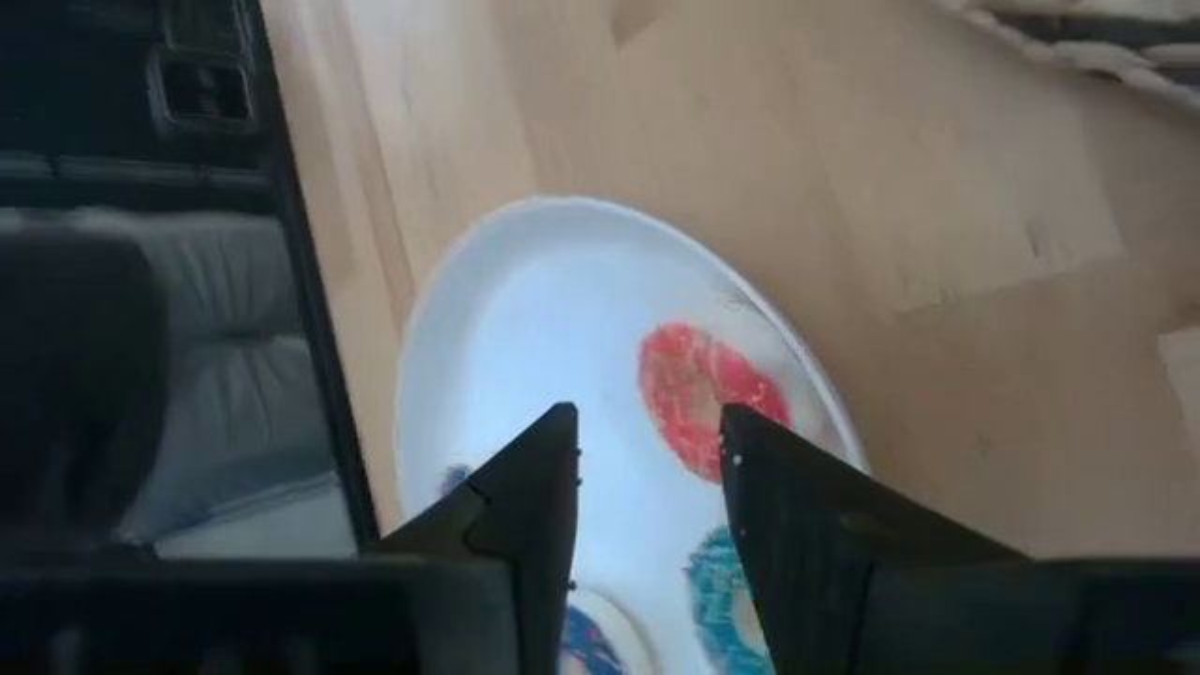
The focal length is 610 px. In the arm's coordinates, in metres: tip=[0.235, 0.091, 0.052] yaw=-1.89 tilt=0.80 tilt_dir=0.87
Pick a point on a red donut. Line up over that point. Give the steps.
Red donut: at (696, 398)
Going straight down, the gripper lands at: (788, 396)
Error right in the picture ≈ -0.022 m
Error up in the picture ≈ -0.002 m
Picture right, in the arm's axes = (cos(yaw), sin(yaw)) = (cos(-1.89), sin(-1.89)) = (-0.314, -0.949)
Picture up, in the arm's axes = (-sin(yaw), cos(yaw)) = (0.949, -0.314)
Move = error right * picture right + error up * picture up = -0.022 * (-0.314, -0.949) + (-0.002) * (0.949, -0.314) = (0.005, 0.022) m
Target = tip + move = (0.235, 0.091) + (0.005, 0.022) = (0.240, 0.113) m
Length of the move = sqrt(0.005^2 + 0.022^2) = 0.023 m
Lined up before the move (within 0.02 m)? 0.023 >= 0.02, so no
